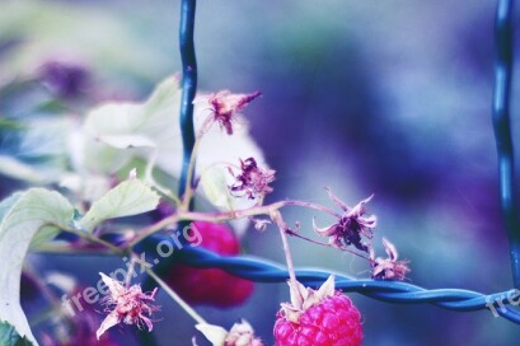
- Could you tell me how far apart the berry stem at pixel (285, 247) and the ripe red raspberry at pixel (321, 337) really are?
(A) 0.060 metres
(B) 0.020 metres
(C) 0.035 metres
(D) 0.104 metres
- (B) 0.020 metres
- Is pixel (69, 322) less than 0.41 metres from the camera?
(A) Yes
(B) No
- (A) Yes
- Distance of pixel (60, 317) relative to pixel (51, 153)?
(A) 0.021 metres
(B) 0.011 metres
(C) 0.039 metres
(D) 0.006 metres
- (C) 0.039 metres
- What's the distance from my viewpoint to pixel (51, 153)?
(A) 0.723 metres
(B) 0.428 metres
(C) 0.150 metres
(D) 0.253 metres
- (D) 0.253 metres
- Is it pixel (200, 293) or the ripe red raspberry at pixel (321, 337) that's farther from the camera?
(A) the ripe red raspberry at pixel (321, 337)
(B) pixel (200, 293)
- (B) pixel (200, 293)
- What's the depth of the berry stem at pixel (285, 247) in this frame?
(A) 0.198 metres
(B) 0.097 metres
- (A) 0.198 metres
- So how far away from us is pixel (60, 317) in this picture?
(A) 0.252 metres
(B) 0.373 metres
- (A) 0.252 metres
